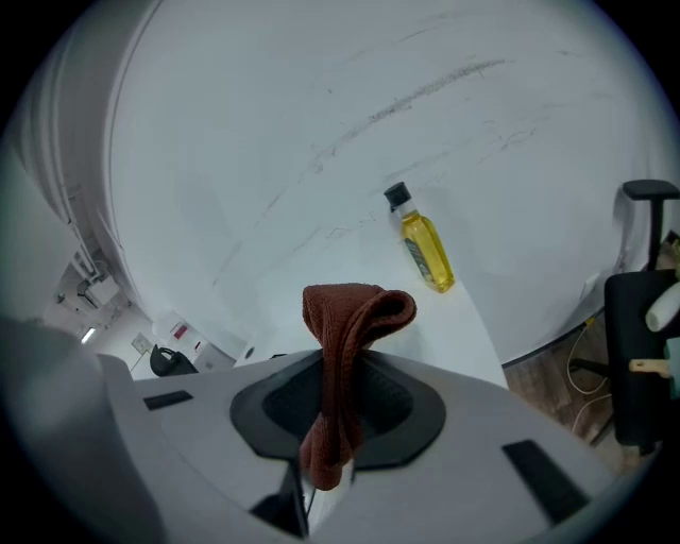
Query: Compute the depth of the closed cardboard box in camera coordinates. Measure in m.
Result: The camera can't see the closed cardboard box from here.
